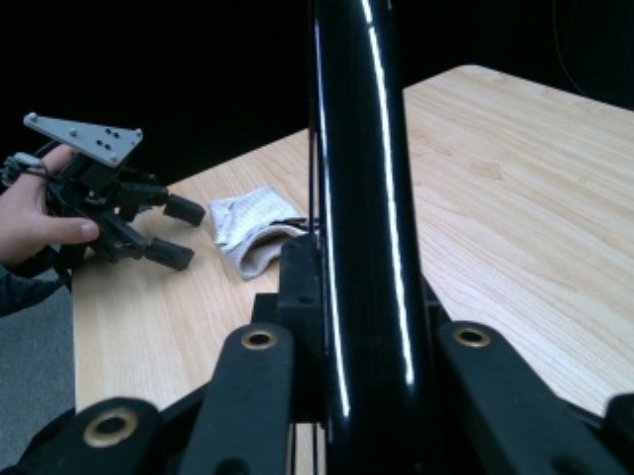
delta depth the spot at pixel <428, 117> vs the spot at pixel <399, 319>, in cm? Just the number. 46.9
distance camera the glossy black brim at <361, 198>
Report lengths in cm. Just the number. 7.7
At what distance from the camera does the spot at pixel <365, 339> appear, in cm? Just the number. 7.0
Which of the spot at pixel <88, 418> and the spot at pixel <222, 289> is the camera farther from? spot at pixel <222, 289>
Which is closer to where the photo was taken from, the spot at pixel <516, 119> or the spot at pixel <603, 343>? spot at pixel <603, 343>
